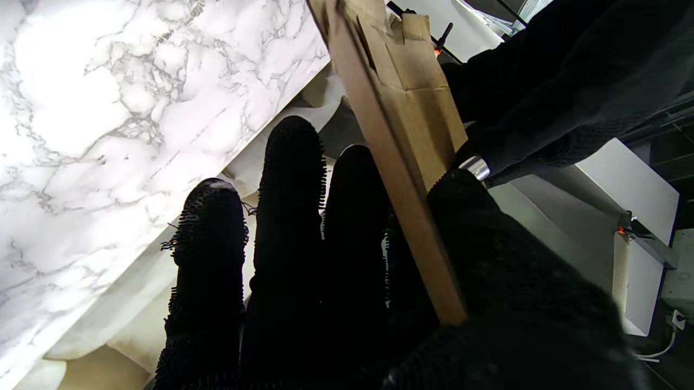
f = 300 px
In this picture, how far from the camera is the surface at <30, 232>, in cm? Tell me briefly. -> Looks like 20.0 cm.
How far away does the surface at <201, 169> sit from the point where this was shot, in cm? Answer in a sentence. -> Its depth is about 38.3 cm.
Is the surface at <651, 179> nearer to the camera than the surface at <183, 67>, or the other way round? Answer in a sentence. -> That would be the surface at <183, 67>.
